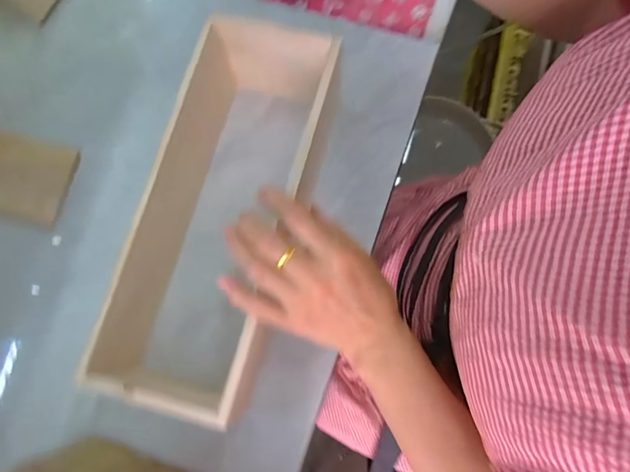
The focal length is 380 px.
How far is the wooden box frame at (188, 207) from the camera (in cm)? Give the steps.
Endpoints: (284, 28), (155, 411)
Physical size ≈ 37.0 cm
Size in the image = √((284 − 155)² + (411 − 28)²) = 404 px
Distance from the camera = focal length × physical size ÷ size in the image = 380 × 37.0 ÷ 404 = 34.8 cm
